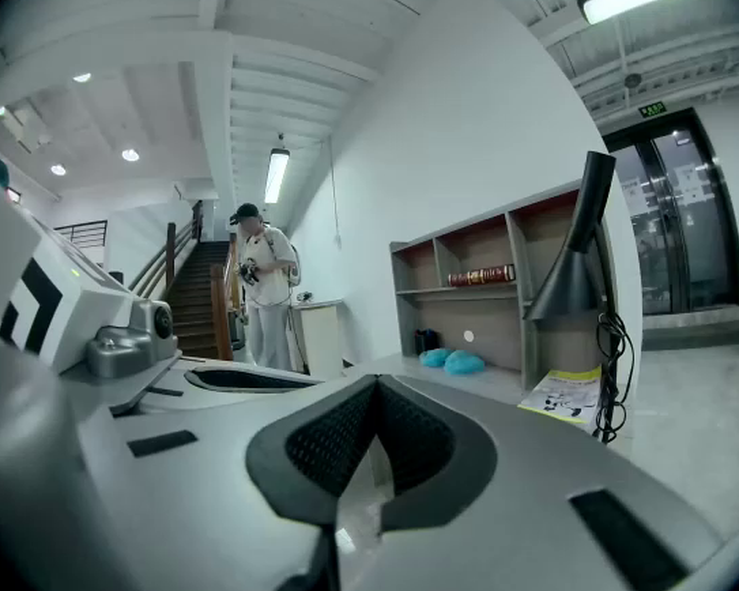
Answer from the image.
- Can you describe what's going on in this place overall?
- This is a bright indoor space with white walls, a staircase at the back and dark-framed glass doors on the right. A person in a cap and light clothes stands near the stairs holding a device, while a desk with shelves and a black lamp is against the wall. Silver and black robot parts fill the foreground.
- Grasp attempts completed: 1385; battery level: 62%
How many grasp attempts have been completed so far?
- 1385 grasp attempts
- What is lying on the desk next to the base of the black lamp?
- A printed sheet or booklet with yellow edges is lying on the desk next to the lamp.
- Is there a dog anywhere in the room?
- No, there is no dog in view.
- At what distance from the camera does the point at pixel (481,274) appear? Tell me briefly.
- Depth: 57.7 cm.
